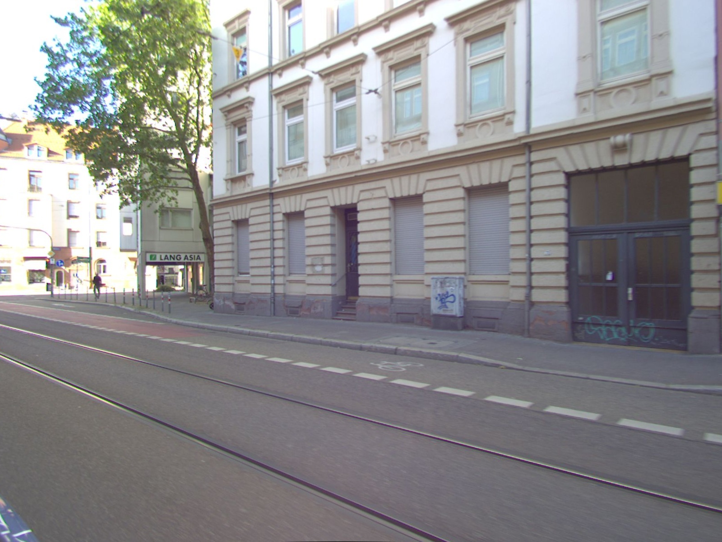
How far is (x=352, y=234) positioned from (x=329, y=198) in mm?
1335

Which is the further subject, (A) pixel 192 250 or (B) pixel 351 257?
(A) pixel 192 250

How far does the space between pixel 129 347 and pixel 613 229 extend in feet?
34.5

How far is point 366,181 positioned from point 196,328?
22.7 feet

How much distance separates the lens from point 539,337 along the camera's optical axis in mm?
10057

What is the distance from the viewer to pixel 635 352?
8.57 metres

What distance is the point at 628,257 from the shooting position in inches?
366

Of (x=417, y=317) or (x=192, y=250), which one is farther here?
(x=192, y=250)

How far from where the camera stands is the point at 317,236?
14.5m

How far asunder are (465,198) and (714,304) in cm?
533

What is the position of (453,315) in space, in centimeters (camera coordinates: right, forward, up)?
(225, 1109, -104)

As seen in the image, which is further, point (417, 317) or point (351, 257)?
point (351, 257)

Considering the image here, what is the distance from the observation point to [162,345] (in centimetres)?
994

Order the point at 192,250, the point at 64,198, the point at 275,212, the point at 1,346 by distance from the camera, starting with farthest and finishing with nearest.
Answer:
the point at 64,198
the point at 192,250
the point at 275,212
the point at 1,346

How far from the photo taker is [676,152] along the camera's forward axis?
857 cm

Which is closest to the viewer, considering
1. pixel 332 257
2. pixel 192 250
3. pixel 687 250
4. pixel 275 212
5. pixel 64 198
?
pixel 687 250

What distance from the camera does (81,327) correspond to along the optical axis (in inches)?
546

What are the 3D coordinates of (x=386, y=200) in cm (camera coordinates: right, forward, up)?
(72, 1271, 192)

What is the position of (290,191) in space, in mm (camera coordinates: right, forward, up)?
(-2404, 15162, 2627)

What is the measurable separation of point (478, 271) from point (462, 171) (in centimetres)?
246

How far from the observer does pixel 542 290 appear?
10.0m

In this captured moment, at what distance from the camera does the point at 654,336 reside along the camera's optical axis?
902cm

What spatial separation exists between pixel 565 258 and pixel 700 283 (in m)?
2.30
